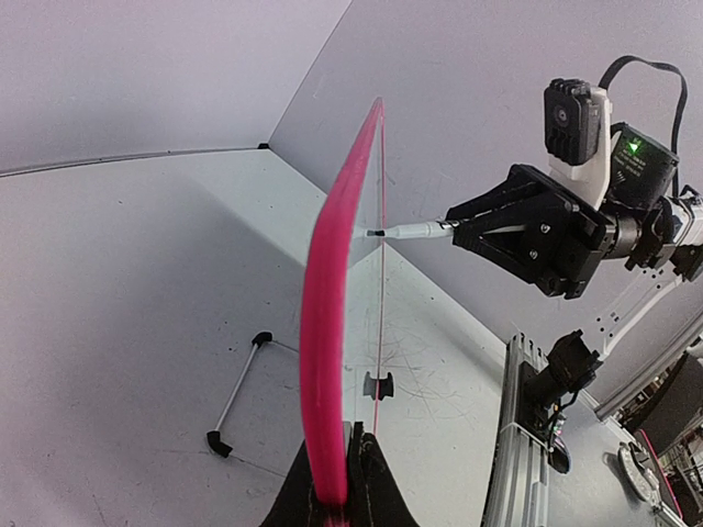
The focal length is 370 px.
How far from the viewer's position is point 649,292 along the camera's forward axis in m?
0.438

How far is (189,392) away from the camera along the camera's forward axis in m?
0.306

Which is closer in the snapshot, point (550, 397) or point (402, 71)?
point (550, 397)

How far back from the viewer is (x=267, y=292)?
47.5 cm

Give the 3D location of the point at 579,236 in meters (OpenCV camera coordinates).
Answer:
(0.164, -0.014, 0.223)

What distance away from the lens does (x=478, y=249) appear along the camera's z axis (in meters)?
0.242

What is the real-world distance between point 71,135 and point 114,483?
1.574ft

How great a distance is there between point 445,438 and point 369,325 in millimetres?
197

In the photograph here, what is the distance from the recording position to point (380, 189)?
2.683ft

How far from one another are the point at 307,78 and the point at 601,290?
0.823 m

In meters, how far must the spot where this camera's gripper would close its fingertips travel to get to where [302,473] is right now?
0.024

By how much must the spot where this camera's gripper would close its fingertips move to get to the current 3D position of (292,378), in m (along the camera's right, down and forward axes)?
(-0.053, 0.079, 0.292)

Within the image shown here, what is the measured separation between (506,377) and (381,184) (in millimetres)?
481

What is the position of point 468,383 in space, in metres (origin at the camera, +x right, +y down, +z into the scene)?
(0.203, 0.204, 0.554)

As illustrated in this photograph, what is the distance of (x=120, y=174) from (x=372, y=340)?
1.478 ft

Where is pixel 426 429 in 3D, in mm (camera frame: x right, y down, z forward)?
(106, 217, 428)

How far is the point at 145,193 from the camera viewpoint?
0.488 metres

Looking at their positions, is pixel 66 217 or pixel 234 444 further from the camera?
pixel 66 217

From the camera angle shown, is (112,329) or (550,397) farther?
(550,397)

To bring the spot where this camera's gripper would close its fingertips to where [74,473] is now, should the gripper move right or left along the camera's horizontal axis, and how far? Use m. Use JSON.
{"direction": "left", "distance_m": 0.194}

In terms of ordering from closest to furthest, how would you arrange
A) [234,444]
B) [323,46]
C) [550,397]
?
[234,444], [550,397], [323,46]

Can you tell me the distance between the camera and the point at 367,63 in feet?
2.496

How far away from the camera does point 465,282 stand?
2.568 feet

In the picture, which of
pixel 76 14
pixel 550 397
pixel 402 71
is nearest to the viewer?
pixel 76 14

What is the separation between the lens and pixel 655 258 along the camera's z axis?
25.9cm

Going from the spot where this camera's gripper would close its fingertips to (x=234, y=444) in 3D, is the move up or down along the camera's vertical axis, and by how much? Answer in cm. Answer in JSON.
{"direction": "down", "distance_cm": 11.2}

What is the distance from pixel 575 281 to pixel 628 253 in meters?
0.093
